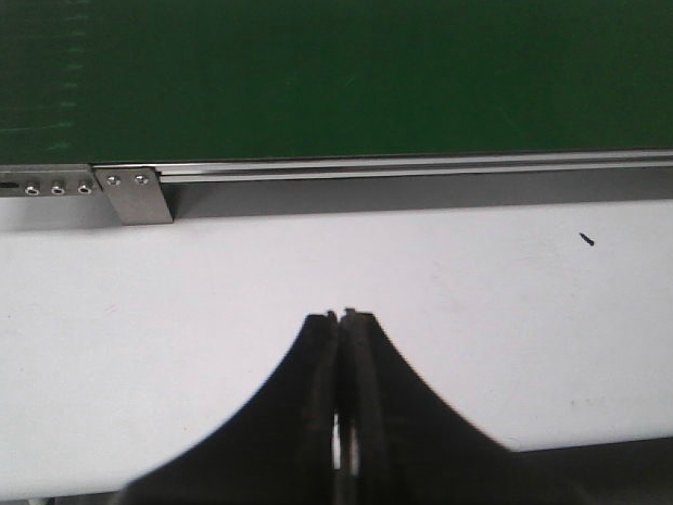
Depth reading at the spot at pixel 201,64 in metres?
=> 0.347 m
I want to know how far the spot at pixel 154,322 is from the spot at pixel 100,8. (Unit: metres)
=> 0.215 m
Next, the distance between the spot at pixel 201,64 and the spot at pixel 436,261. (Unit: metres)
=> 0.209 m
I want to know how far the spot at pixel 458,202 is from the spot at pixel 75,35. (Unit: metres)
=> 0.289 m
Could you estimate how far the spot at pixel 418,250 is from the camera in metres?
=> 0.380 m
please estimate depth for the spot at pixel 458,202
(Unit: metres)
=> 0.400 m
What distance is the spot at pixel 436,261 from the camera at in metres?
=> 0.378 m
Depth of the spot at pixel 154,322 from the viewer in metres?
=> 0.343 m
